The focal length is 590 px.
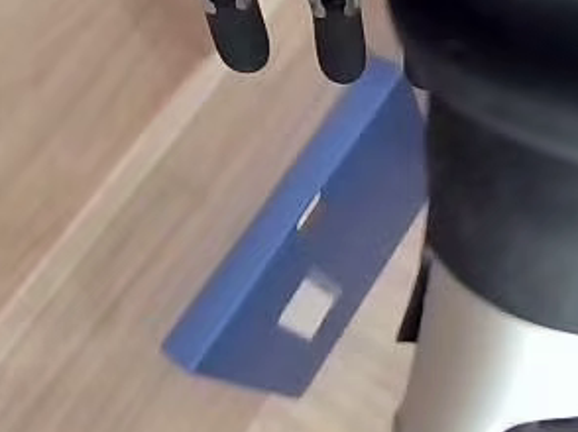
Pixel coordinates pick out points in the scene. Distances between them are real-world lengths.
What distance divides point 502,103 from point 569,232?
0.042 ft

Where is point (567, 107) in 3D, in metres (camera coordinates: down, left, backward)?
(-0.009, -0.022, -0.043)

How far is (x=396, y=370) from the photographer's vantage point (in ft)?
1.980

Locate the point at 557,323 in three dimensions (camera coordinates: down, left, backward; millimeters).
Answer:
(10, -25, -53)

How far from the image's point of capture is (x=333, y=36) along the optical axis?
18.0 centimetres

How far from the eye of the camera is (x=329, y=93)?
48.3 cm

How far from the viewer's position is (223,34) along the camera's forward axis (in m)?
0.201

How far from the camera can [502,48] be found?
0.153 ft

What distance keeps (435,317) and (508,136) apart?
25 mm

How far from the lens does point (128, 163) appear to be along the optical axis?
38.8 centimetres

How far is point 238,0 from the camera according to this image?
0.167 metres

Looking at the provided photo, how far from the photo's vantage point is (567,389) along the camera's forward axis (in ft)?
0.186

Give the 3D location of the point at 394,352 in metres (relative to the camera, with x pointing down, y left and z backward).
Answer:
(0.140, -0.108, -0.610)

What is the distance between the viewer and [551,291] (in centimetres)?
5.2

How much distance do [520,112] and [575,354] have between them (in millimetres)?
25
